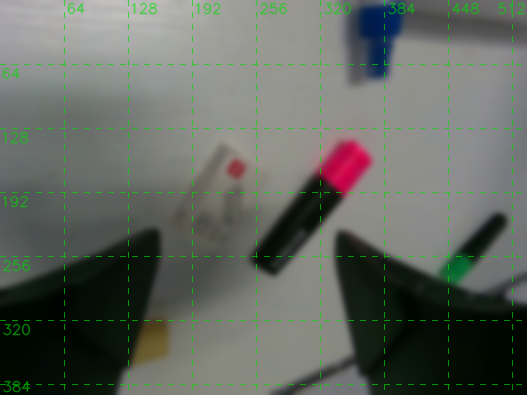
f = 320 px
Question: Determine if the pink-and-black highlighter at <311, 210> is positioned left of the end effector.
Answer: No

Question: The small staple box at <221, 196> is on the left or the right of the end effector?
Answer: left

